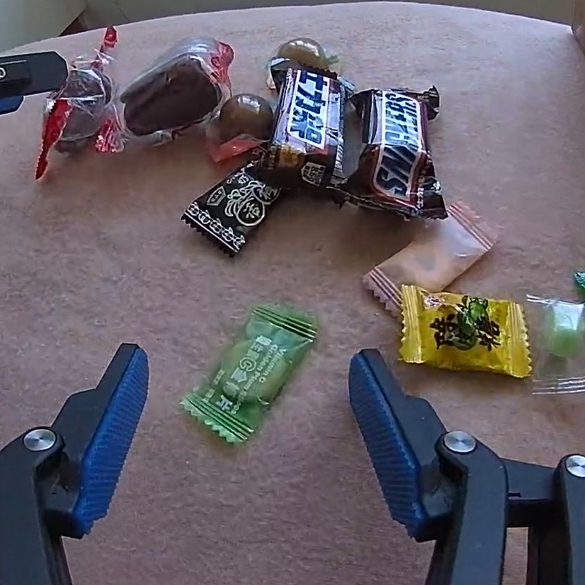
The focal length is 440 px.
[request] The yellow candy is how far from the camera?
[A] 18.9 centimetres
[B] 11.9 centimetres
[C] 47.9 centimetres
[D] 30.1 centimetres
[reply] B
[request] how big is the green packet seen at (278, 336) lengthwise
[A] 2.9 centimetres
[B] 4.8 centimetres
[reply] B
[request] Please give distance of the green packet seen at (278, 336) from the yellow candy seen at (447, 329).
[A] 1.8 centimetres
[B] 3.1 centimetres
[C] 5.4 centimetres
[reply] C
